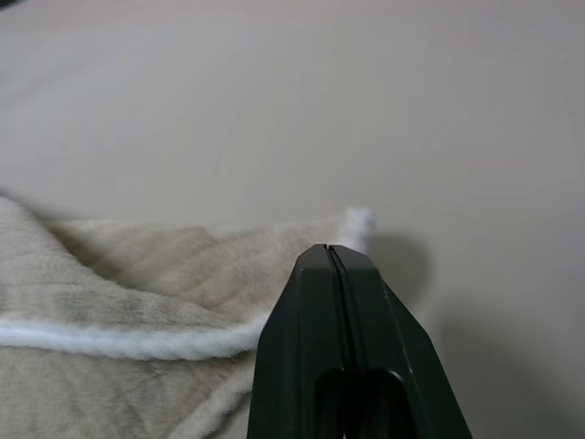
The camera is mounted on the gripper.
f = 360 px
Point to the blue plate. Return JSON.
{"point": null}
Could you estimate how far the towel seen at (137, 266) is from the camera in centimeters? Return JSON.
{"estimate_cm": 14.4}
